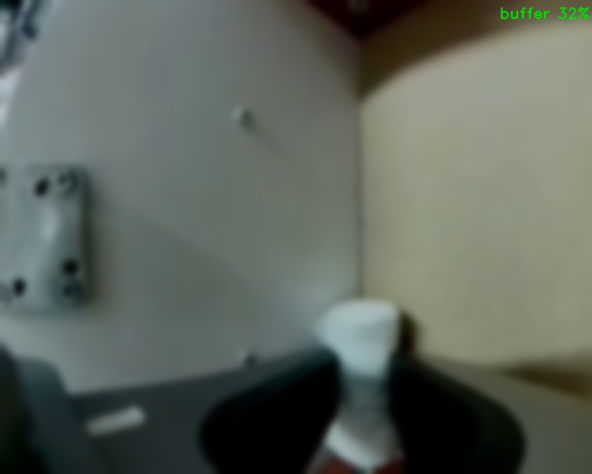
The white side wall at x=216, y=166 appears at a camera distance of 9.6 cm.
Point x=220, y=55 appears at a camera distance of 9.3 cm.
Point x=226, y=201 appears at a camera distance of 9.9 cm.
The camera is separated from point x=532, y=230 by 5.4 cm.
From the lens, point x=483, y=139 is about 6.9 cm away.
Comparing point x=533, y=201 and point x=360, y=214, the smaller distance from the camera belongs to point x=533, y=201.
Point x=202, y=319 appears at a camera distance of 9.2 cm.
